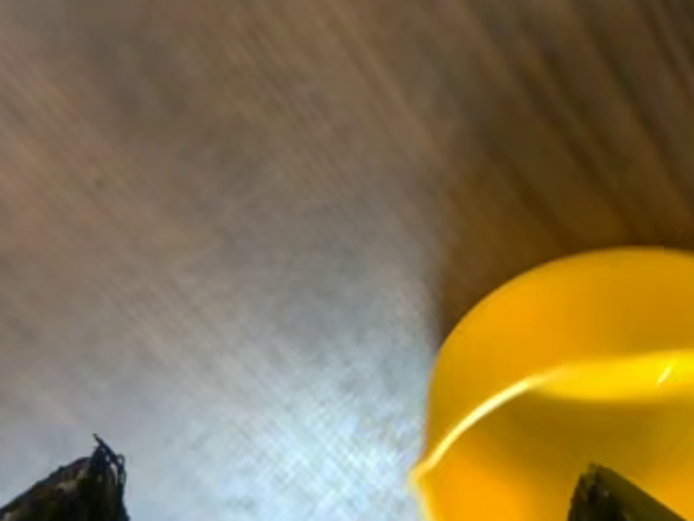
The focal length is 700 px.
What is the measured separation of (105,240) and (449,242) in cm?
6.2

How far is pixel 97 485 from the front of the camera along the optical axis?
8.5 cm

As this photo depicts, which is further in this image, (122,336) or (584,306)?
(122,336)

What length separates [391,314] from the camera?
0.130m

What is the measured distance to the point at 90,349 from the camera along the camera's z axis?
0.137 metres

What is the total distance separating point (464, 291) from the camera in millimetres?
127

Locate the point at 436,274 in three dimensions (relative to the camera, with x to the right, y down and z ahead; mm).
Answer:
(16, 2, 126)

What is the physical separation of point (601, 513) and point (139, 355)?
0.089 meters

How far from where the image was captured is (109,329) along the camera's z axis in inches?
5.30

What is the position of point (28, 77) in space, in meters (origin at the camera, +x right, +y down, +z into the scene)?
(-0.051, -0.029, 0.112)

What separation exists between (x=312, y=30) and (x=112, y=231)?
0.167 feet

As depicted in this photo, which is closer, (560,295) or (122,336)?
(560,295)

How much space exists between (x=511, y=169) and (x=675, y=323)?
0.037 m

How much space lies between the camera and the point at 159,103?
0.370 feet

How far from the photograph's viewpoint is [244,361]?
0.137m

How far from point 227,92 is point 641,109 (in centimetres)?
6.7

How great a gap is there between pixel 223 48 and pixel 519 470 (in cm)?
9.1

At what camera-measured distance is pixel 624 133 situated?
11.2 cm

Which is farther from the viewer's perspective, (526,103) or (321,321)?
(321,321)

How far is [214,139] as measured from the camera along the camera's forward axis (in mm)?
115

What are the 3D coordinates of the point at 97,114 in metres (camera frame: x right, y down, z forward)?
(-0.041, -0.024, 0.114)
